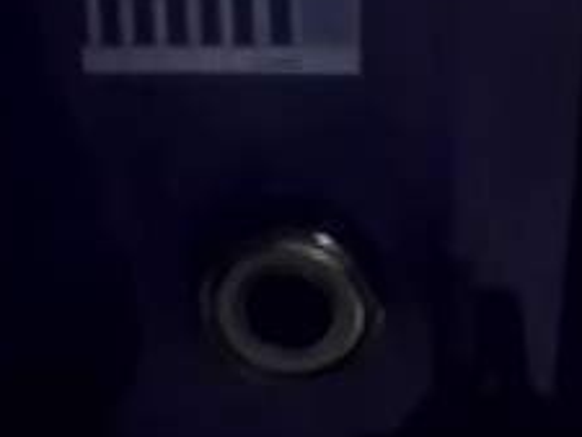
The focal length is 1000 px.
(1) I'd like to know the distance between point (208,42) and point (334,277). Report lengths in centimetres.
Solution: About 4.7 cm.
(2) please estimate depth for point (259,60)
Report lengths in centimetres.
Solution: Approximately 17.2 cm.
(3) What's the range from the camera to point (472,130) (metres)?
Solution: Point (472,130) sits about 0.173 m away.
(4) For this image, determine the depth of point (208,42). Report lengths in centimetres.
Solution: The depth is 17.1 cm.
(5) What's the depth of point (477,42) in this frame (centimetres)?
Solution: Somewhere near 16.5 cm.
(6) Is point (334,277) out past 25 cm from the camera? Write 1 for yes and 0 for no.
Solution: 0
